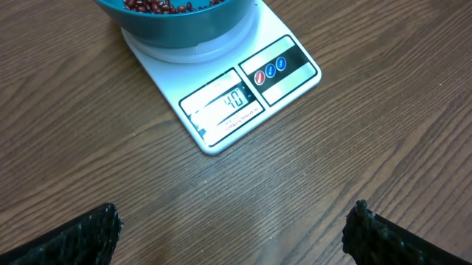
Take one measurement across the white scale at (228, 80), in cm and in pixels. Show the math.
Actual size: about 15.1 cm
Edge pixels: (164, 95), (277, 16)
Size in the image = sqrt((277 - 164)^2 + (95 - 16)^2) = 138 px
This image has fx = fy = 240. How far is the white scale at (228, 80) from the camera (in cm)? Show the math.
Depth = focal length * actual size / size in the image = 240 * 15.1 / 138 = 26.3 cm
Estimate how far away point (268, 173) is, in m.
0.238
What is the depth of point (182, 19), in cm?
16.9
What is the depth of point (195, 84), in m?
0.240
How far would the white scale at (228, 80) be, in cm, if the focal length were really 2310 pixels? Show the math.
Depth = focal length * actual size / size in the image = 2310 * 15.1 / 138 = 252.8 cm
